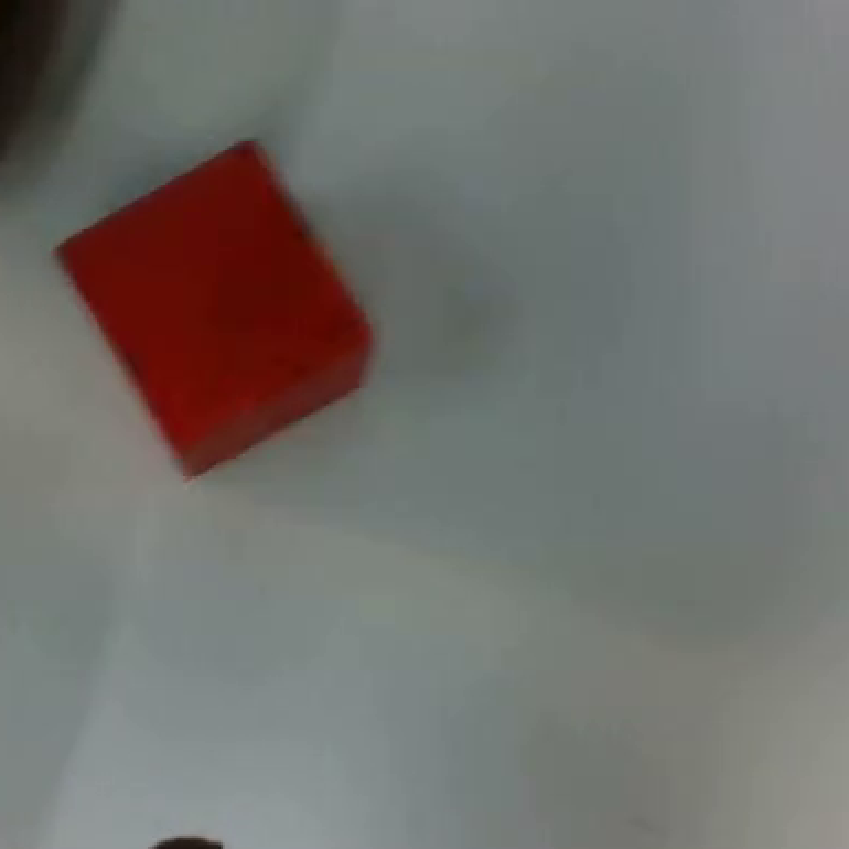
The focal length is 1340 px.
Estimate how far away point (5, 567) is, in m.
0.32
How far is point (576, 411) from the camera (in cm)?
32.1
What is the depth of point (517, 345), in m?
0.32
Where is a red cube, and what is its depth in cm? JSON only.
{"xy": [219, 307], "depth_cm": 27.6}
